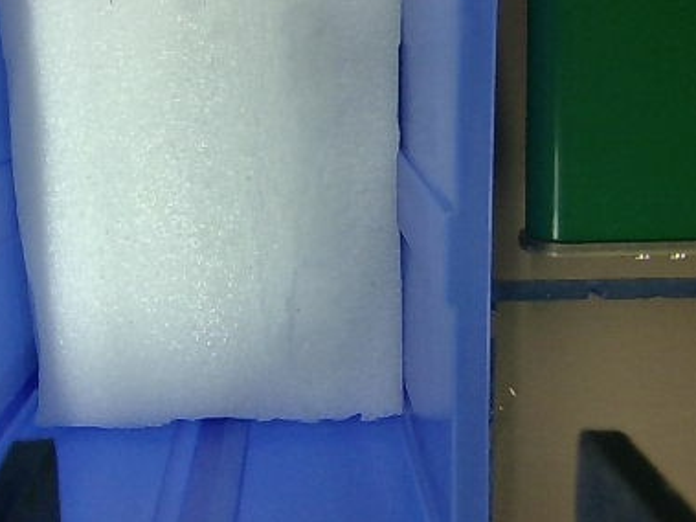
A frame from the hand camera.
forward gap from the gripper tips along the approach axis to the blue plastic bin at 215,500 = 6.5 in
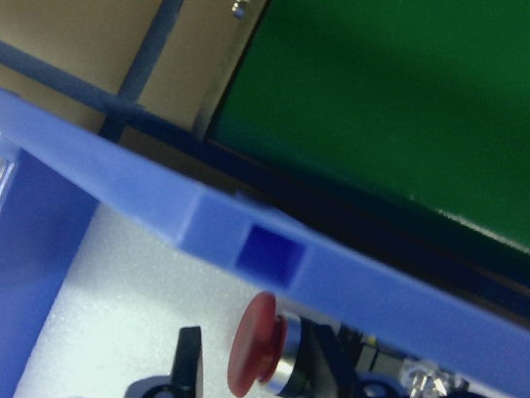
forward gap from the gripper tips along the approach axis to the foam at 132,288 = 1.2 in
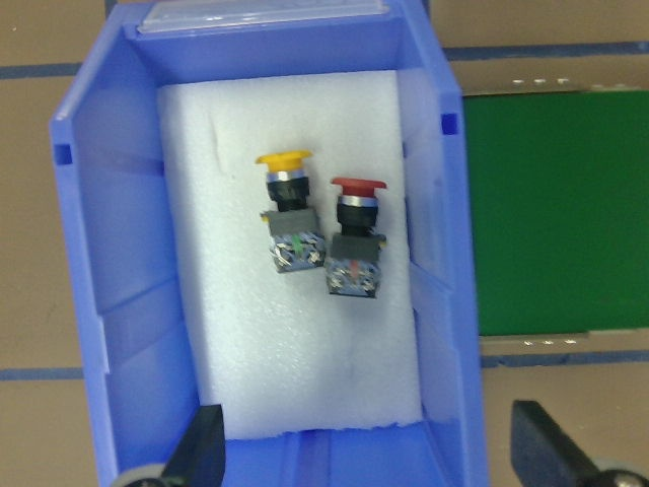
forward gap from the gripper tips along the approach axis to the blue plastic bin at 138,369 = 4.9 in
